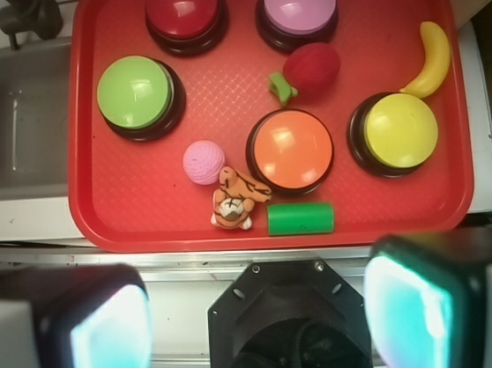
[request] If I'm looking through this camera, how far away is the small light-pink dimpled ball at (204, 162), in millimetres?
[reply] 263 millimetres
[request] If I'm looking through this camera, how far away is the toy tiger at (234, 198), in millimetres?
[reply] 271 millimetres
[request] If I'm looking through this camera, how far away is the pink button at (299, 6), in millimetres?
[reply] 276 millimetres
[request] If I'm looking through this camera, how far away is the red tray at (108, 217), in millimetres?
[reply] 290 millimetres
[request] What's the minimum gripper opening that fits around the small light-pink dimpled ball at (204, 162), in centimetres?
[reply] 3.6 centimetres
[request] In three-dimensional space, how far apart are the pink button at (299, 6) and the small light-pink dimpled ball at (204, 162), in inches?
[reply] 7.0 inches
